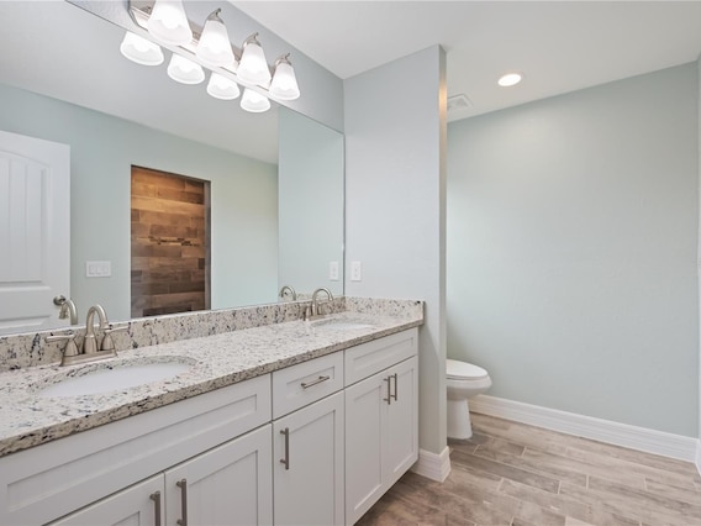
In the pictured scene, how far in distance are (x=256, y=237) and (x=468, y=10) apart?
1485mm

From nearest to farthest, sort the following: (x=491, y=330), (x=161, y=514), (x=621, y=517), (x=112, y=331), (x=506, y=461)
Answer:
(x=161, y=514) < (x=112, y=331) < (x=621, y=517) < (x=506, y=461) < (x=491, y=330)

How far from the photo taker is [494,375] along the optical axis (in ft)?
8.89

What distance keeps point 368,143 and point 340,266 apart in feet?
2.55

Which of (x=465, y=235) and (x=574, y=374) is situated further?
(x=465, y=235)

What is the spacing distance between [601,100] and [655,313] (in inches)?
55.2

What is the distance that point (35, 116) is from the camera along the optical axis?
1.08 m

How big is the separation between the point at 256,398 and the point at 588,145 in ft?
8.51

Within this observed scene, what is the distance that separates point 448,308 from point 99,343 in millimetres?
2464

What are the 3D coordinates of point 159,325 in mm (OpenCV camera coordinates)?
(-727, 237, 1326)

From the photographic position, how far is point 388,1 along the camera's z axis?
1602 millimetres

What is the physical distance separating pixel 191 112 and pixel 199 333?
3.13 ft

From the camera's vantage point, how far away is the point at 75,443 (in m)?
0.70

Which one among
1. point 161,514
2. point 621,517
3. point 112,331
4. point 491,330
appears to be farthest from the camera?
point 491,330

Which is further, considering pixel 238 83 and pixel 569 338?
pixel 569 338

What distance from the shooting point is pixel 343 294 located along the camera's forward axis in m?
2.24

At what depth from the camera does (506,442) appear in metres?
2.30

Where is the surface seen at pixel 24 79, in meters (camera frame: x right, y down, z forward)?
(-1.00, -0.56, 1.06)

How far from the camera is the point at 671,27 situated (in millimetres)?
1777

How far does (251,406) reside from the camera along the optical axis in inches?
40.8

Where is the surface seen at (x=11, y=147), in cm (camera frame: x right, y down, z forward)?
(-102, -35, 104)

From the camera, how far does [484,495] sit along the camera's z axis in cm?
176

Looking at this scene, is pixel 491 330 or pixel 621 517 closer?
pixel 621 517
